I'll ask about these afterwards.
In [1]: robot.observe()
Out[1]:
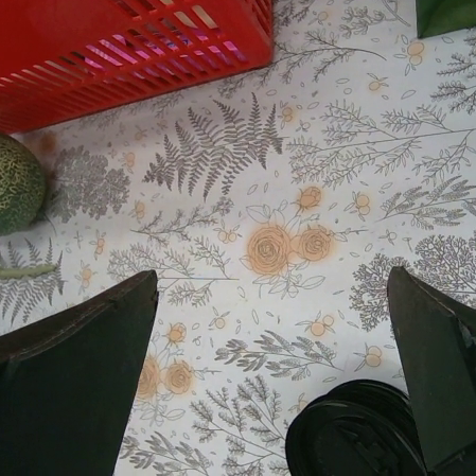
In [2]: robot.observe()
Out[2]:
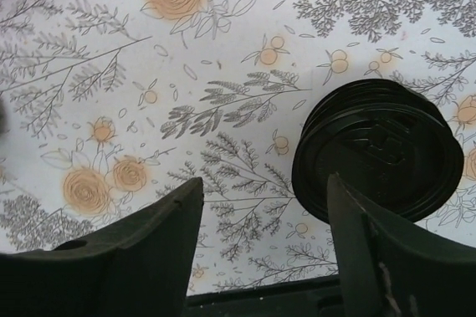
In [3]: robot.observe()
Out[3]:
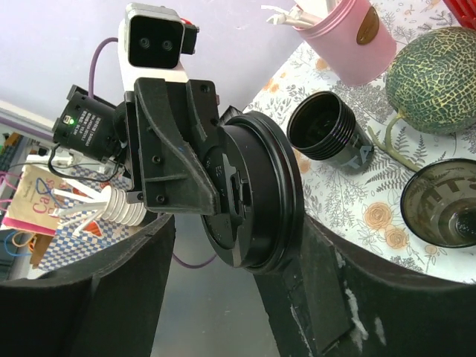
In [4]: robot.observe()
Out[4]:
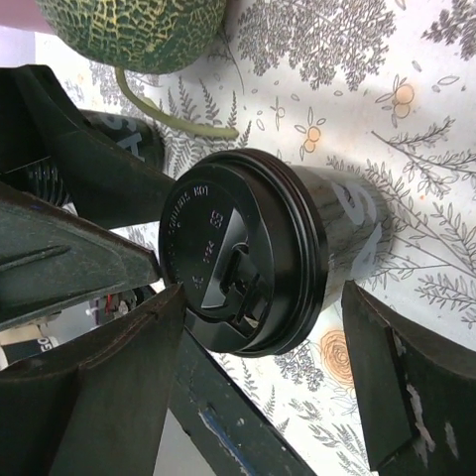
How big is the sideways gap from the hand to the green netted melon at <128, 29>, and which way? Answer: The left/right displacement of the green netted melon at <128, 29> relative to the tool tip is 3.0 inches to the left.
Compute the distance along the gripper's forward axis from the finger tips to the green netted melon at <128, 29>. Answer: Projected onto the approach axis, the distance from the fingertips to the green netted melon at <128, 29> comes to 5.6 inches.
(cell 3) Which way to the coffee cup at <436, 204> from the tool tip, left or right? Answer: In the photo, the coffee cup at <436, 204> is found to the right of the gripper.
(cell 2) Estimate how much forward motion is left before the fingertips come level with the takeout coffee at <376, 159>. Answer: Looking down the gripper's axis, the fingertips are behind the takeout coffee at <376, 159> by 1.4 inches.
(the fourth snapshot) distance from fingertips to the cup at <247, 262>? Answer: Measured from the fingertips, the cup at <247, 262> is 0.5 inches away.
